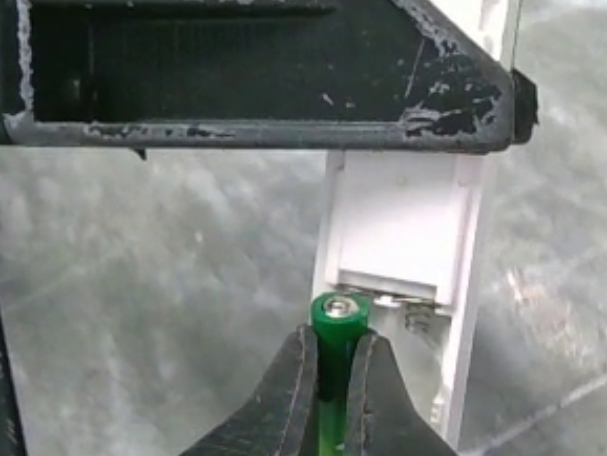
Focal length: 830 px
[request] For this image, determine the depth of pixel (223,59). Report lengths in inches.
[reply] ~5.7 in.
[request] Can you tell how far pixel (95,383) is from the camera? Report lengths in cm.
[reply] ~28.1 cm.
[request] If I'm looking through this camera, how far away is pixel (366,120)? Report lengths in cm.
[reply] ~13.9 cm.
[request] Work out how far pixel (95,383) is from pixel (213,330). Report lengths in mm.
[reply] ~45 mm.
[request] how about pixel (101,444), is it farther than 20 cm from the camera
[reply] Yes.
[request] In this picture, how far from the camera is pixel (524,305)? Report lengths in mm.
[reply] ~235 mm.
